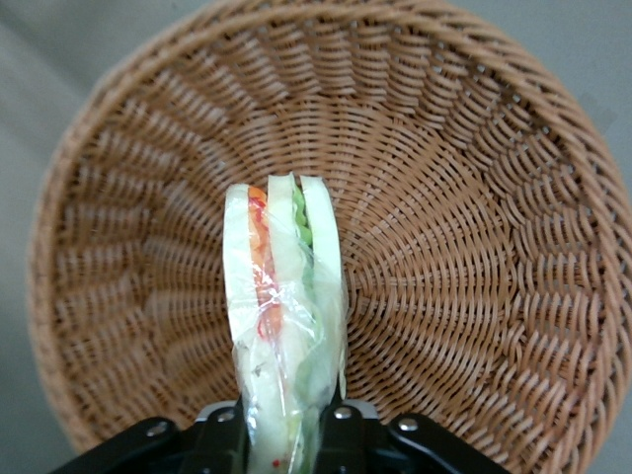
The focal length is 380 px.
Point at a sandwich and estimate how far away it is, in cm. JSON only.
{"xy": [281, 247], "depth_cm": 14.5}
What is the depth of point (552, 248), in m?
0.193
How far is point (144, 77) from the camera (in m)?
0.180
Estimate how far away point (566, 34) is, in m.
0.217
